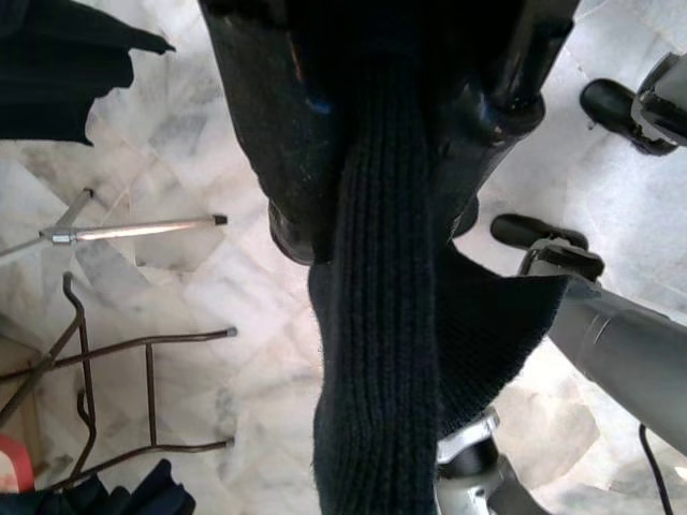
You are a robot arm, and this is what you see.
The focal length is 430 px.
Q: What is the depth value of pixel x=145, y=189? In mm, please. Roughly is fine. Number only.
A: 1112
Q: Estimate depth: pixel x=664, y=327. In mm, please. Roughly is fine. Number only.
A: 327
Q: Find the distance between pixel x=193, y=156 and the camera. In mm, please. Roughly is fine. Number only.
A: 1052
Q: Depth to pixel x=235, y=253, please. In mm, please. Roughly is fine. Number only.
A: 1119
